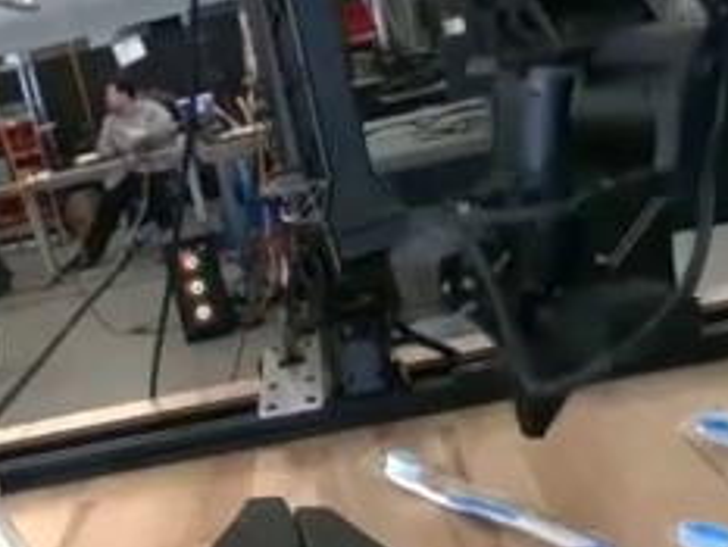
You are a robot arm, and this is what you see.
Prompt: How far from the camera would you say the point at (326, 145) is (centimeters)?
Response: Approximately 70.3 centimeters

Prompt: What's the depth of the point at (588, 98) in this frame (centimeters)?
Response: Approximately 52.2 centimeters

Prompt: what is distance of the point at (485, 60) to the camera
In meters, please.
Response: Approximately 0.551 meters

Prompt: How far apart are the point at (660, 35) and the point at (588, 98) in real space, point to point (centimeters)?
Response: Approximately 4.1 centimeters

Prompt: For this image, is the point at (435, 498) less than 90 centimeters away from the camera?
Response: Yep

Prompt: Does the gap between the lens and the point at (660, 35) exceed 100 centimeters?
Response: Nope

